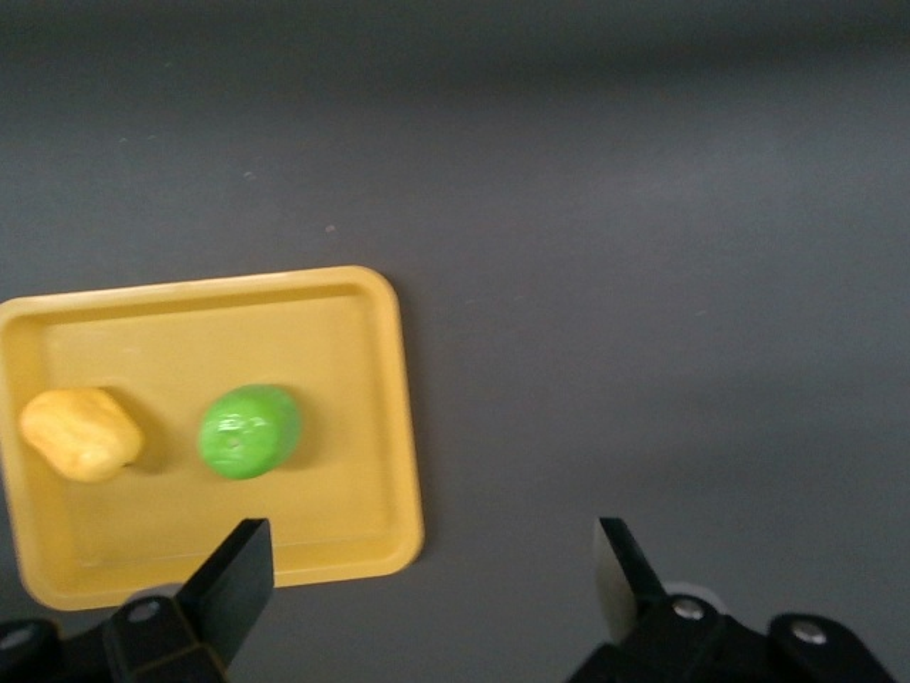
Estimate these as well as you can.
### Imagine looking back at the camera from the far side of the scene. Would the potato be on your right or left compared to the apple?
right

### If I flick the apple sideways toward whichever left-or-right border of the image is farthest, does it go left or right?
right

